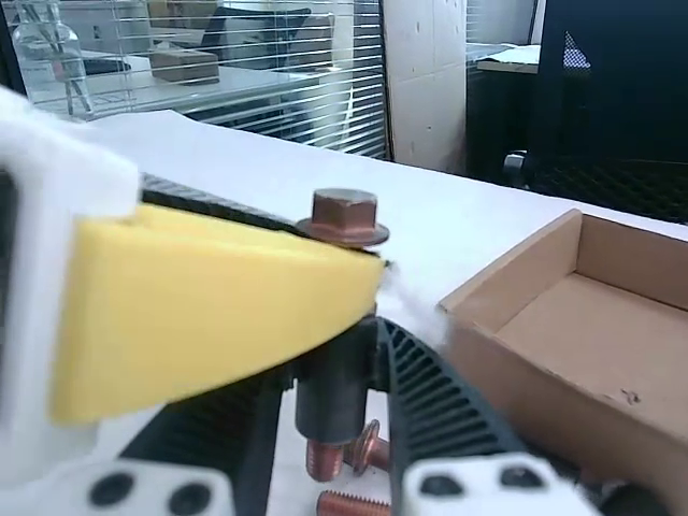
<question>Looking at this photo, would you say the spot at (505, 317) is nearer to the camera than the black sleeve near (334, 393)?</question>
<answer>no</answer>
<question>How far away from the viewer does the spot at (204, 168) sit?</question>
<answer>52.3 cm</answer>
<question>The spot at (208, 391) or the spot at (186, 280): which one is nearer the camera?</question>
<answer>the spot at (186, 280)</answer>
